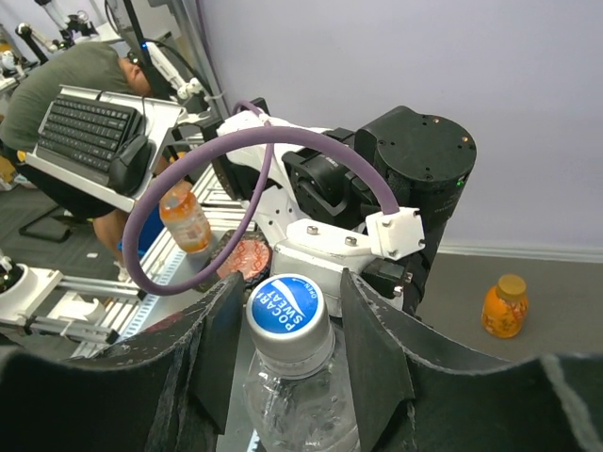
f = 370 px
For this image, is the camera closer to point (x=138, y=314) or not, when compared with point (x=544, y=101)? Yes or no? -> No
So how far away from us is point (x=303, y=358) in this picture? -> Close to 13 cm.
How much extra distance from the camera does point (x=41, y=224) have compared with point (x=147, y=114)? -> My estimate is 202 cm.
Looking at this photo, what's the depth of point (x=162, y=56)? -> About 124 cm from the camera.
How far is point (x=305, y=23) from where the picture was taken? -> I'd say 61 cm.
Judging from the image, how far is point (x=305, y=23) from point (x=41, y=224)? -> It comes to 280 cm.
